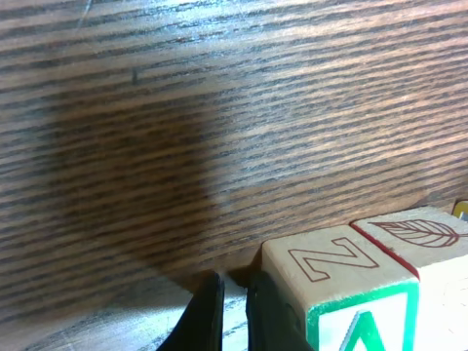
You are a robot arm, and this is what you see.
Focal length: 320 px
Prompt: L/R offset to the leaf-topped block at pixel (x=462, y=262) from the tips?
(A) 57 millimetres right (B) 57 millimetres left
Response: A

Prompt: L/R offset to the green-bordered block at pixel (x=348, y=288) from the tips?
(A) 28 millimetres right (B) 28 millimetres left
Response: A

